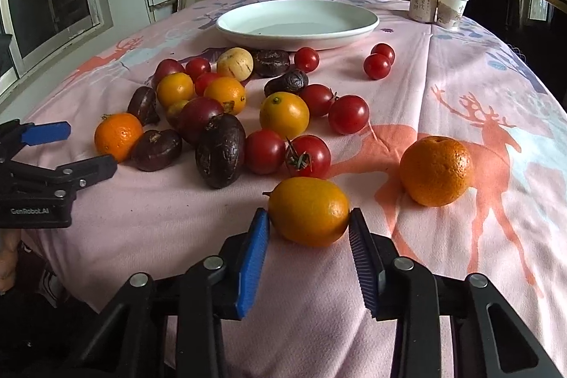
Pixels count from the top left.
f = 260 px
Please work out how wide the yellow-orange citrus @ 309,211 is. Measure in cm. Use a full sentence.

The real width of the yellow-orange citrus @ 309,211 is roughly 3.8 cm.

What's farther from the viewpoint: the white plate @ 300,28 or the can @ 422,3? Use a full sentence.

Between the white plate @ 300,28 and the can @ 422,3, the object deeper in the scene is the can.

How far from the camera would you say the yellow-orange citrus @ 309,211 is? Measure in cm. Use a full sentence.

The camera sees the yellow-orange citrus @ 309,211 at a depth of 11.1 cm.

